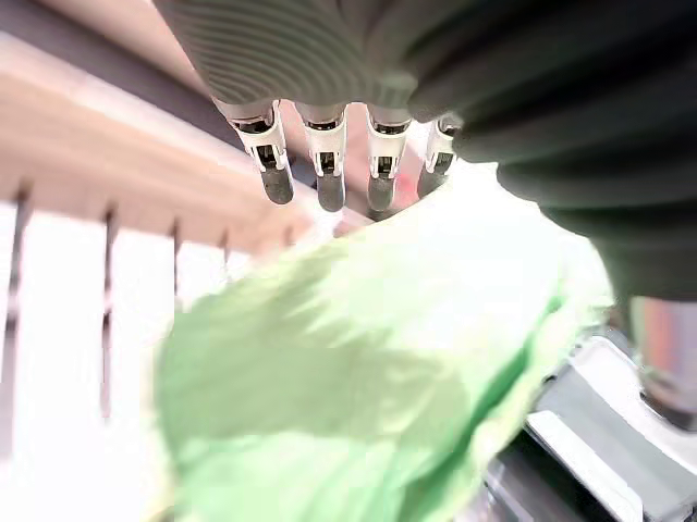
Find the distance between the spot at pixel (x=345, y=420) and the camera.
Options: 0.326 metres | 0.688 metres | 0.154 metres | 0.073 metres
0.154 metres
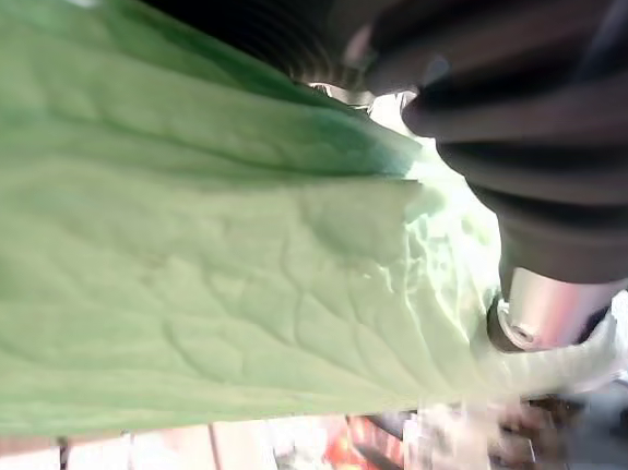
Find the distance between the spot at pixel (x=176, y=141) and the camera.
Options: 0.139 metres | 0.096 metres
0.096 metres
